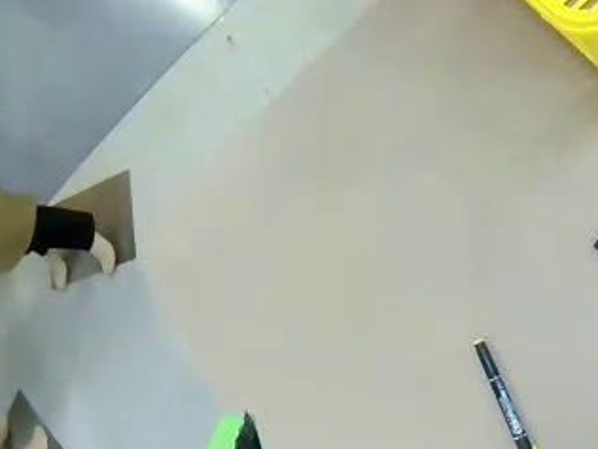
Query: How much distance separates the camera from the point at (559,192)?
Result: about 53.6cm
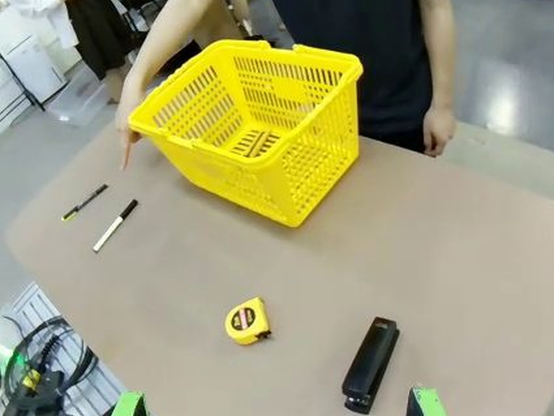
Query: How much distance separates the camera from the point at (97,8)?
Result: about 215.8cm
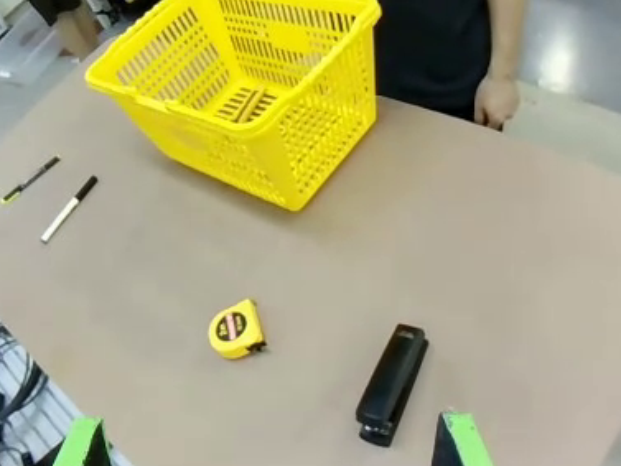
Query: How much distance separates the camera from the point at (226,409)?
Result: about 62.4cm
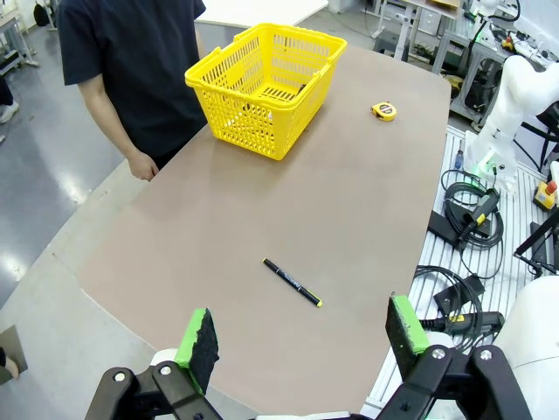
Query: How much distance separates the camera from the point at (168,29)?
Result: about 69.9cm
